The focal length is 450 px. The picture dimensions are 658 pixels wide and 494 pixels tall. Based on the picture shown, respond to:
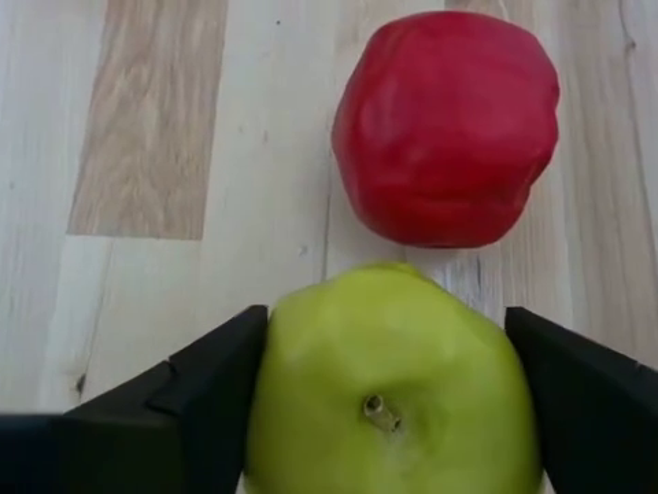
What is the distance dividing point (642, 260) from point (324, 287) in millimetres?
126

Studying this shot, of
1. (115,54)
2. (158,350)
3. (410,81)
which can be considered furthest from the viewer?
(115,54)

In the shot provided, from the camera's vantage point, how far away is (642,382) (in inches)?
2.60

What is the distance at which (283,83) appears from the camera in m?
0.159

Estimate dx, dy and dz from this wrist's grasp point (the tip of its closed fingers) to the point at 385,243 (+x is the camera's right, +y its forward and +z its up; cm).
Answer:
(0.4, 4.0, 2.0)

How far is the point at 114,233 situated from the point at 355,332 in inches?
3.97

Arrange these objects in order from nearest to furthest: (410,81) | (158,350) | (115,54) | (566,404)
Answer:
(566,404), (410,81), (158,350), (115,54)

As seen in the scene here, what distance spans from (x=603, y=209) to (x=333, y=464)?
134mm

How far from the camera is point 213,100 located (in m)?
0.157

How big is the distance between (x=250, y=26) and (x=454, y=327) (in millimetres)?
136

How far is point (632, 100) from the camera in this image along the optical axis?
163 mm

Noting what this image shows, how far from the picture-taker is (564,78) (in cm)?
16.4

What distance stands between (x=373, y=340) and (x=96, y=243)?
4.20 inches

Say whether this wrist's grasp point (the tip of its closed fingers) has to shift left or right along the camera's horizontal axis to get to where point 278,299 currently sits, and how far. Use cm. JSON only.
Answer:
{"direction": "left", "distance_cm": 3.0}

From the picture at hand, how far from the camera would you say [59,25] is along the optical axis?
161 millimetres

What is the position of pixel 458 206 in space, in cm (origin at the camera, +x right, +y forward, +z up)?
(3.2, 11.0, 1.0)

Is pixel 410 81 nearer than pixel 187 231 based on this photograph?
Yes

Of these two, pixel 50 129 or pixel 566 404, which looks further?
pixel 50 129

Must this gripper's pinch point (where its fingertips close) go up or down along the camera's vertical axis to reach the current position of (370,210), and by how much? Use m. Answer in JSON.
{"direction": "up", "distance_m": 0.028}

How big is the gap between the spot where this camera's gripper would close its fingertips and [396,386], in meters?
0.033

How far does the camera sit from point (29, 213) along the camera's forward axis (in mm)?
146

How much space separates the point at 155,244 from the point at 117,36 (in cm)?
7.8

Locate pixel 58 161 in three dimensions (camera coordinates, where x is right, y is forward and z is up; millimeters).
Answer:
(-90, 151, 28)

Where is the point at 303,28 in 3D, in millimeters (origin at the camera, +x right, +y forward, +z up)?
(-9, 164, 80)

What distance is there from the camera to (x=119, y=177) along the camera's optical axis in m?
0.150

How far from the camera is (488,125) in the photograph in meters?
0.099
